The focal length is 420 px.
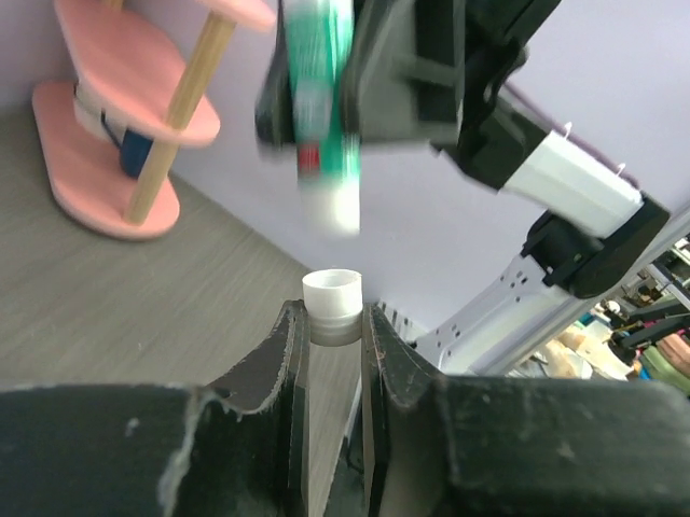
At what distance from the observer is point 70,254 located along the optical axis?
21.42 inches

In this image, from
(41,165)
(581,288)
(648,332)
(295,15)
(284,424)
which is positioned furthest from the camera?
(648,332)

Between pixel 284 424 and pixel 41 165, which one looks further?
pixel 41 165

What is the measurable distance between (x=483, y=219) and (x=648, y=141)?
0.279m

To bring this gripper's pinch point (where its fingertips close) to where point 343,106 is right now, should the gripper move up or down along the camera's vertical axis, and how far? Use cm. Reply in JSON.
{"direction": "up", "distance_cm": 5.9}

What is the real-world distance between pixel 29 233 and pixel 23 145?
196 mm

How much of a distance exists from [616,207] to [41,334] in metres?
0.599

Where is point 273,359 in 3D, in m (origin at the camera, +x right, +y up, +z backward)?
(-0.016, -0.022, -0.093)

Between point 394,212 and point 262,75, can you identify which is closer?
point 262,75

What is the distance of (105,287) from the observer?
1.770 feet

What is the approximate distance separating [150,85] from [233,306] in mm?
333

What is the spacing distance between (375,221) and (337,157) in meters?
0.710

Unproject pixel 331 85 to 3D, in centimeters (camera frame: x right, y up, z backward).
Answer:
(-0.4, 4.8, -11.6)

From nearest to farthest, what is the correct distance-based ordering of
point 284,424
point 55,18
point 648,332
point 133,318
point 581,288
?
point 284,424, point 581,288, point 133,318, point 55,18, point 648,332

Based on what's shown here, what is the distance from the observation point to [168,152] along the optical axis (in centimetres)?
55.1

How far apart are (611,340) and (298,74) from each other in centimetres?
155.6

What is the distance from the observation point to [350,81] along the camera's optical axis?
0.365ft

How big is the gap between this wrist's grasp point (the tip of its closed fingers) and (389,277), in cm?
73.7

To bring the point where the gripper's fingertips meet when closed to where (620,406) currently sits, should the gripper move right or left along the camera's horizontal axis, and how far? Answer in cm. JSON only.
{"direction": "right", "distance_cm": 2.5}

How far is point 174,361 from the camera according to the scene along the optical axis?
52.0cm

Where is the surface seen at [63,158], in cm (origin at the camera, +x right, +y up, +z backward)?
(-42.0, 15.1, -62.2)

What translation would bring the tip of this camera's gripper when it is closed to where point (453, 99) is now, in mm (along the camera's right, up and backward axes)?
(46, 82, -17)

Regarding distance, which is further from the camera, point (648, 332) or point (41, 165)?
point (648, 332)

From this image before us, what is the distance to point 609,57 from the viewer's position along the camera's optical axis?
0.623m

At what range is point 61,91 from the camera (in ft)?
2.431

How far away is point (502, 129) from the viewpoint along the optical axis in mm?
284

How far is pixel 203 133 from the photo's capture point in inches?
22.24
